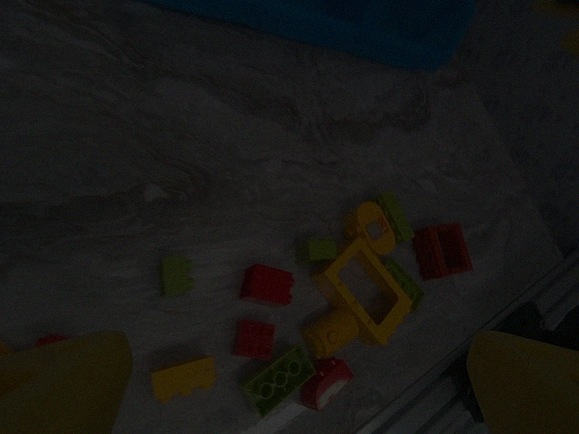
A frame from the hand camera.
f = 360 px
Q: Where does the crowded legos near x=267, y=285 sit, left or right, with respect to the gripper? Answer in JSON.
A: {"result": "left"}
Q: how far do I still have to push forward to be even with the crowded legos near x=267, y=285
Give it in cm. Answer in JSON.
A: {"result_cm": 19.8}
